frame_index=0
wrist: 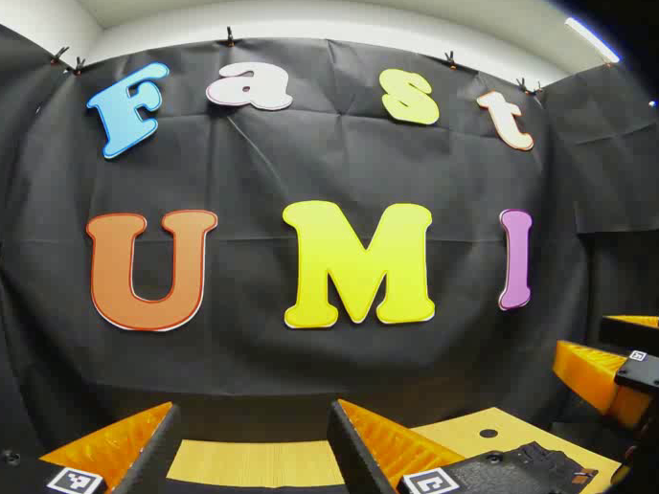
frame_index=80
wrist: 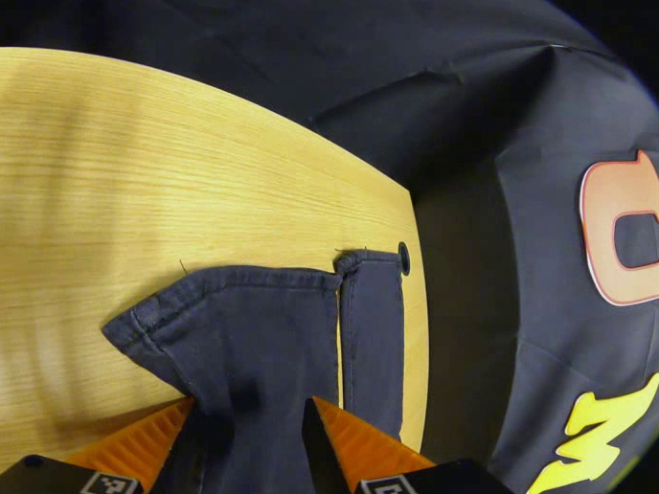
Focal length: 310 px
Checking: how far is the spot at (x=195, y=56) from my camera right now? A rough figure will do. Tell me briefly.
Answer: 442 mm or so.
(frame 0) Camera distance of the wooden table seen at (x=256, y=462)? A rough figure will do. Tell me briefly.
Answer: 469 mm.
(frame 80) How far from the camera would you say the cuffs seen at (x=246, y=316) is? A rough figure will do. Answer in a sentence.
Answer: It's roughly 175 mm from the lens.
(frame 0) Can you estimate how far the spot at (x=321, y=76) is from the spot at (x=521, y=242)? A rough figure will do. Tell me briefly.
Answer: Somewhere around 810 mm.
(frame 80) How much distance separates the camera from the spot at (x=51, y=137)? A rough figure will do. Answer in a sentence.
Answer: The camera is 90 mm from the spot at (x=51, y=137).
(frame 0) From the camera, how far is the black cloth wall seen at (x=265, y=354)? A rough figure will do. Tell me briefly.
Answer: Depth: 616 mm.
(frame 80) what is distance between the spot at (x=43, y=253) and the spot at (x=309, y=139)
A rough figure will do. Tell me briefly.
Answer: 266 mm or so.
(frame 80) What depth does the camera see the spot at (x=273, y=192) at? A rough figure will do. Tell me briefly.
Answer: Looks like 228 mm.
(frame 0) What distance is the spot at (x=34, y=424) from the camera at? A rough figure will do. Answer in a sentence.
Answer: Its depth is about 368 mm.
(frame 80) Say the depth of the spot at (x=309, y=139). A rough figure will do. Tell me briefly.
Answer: About 298 mm.
